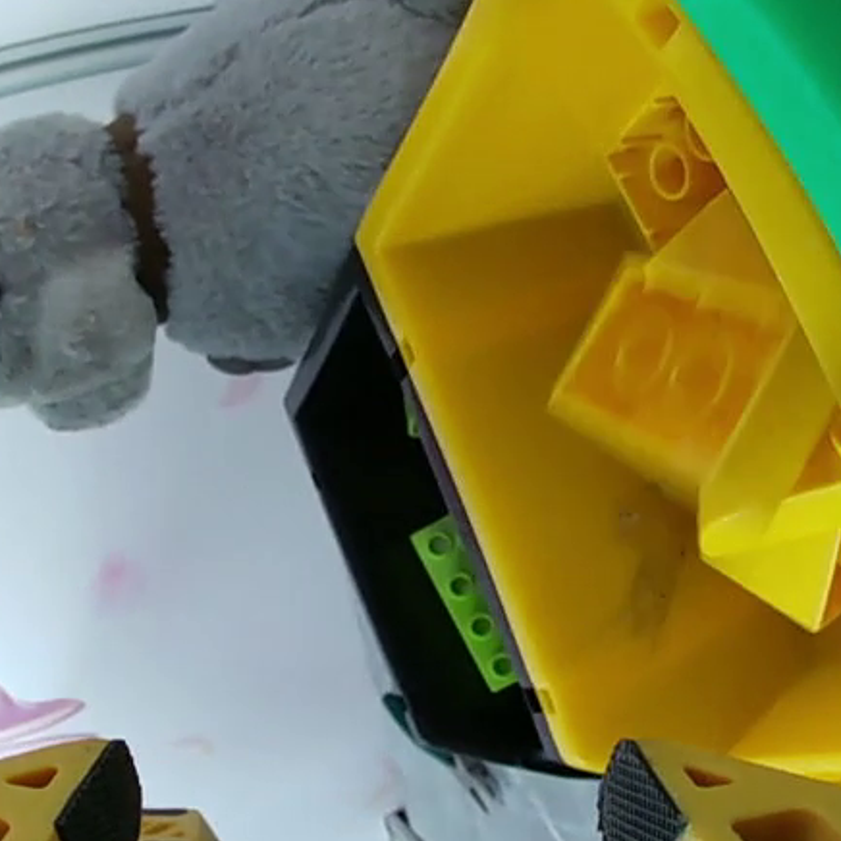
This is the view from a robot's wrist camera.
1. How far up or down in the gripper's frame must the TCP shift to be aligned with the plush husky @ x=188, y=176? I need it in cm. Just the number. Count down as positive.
-2.9
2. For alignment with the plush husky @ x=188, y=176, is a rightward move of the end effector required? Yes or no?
No.
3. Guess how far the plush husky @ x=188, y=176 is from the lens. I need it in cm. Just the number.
24.2
